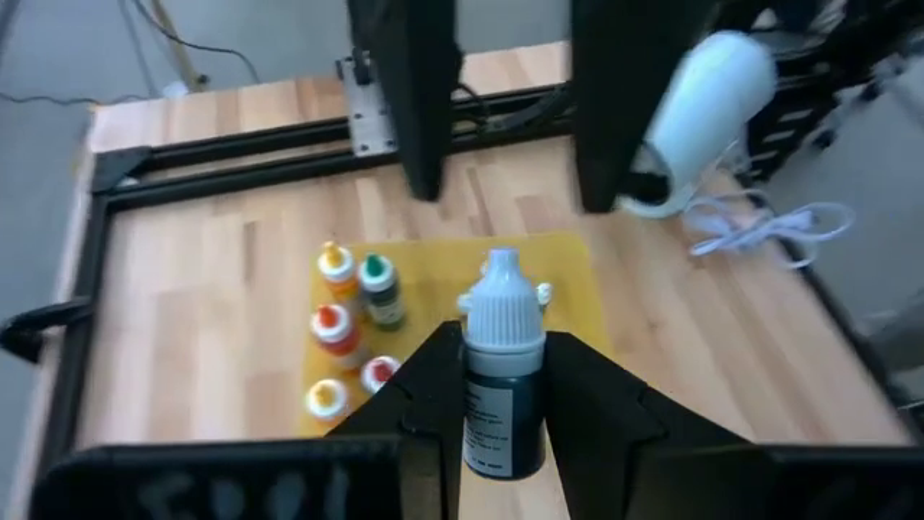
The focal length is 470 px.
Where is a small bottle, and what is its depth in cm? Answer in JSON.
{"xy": [377, 269], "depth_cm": 38.1}
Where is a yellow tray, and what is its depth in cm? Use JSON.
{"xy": [438, 265], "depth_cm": 50.0}
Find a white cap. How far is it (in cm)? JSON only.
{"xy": [322, 410], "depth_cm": 32.8}
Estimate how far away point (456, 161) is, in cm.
57.6
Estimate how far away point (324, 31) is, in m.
2.01
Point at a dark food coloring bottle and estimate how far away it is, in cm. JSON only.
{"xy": [506, 334], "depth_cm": 9.1}
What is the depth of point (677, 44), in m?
0.10
